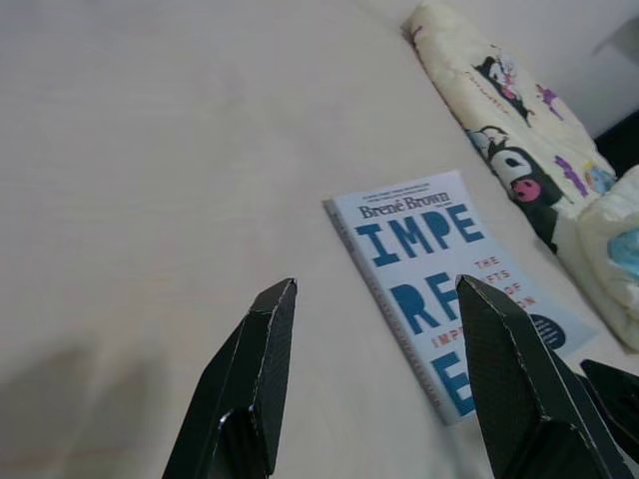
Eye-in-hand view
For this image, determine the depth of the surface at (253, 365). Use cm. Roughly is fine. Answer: about 8 cm
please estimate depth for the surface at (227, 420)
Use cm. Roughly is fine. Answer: about 7 cm
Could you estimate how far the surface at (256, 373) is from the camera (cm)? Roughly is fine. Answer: about 7 cm
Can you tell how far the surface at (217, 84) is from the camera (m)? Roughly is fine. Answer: about 0.34 m
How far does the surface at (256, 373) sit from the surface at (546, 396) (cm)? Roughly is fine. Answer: about 5 cm
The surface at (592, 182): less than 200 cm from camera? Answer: yes
